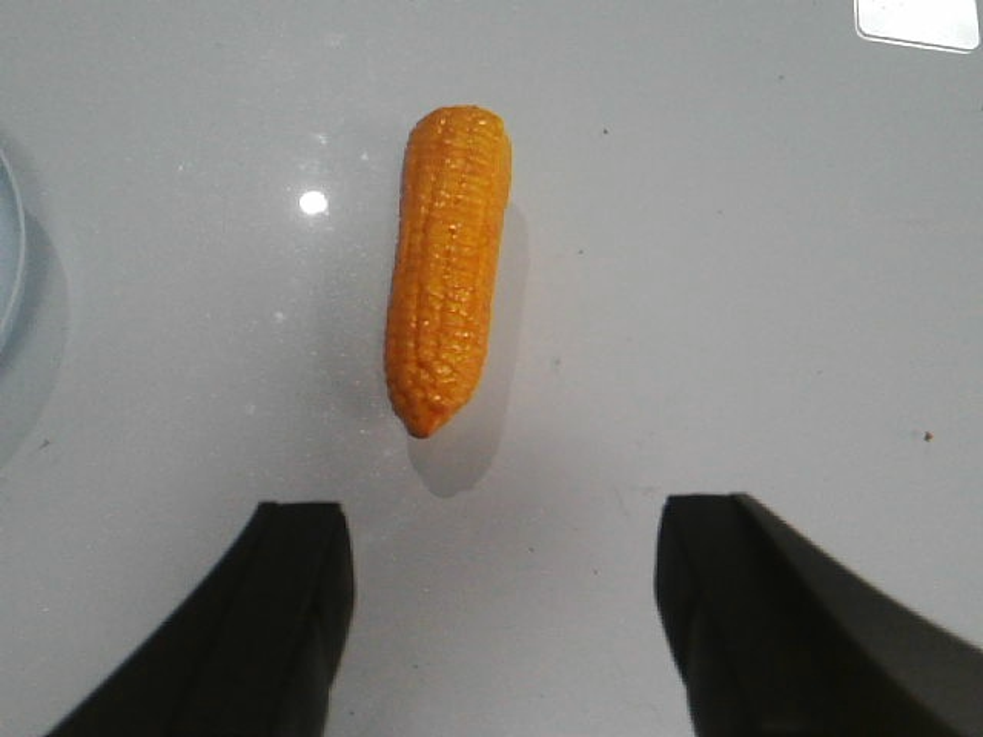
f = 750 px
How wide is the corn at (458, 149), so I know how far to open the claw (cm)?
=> 3.8 cm
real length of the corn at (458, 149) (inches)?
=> 5.2 in
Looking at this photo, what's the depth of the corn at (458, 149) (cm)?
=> 29.3 cm
